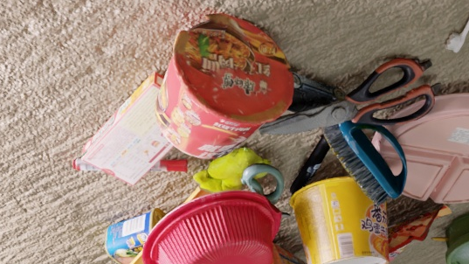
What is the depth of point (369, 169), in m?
0.981
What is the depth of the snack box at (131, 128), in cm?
97.2
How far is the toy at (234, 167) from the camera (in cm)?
106.1
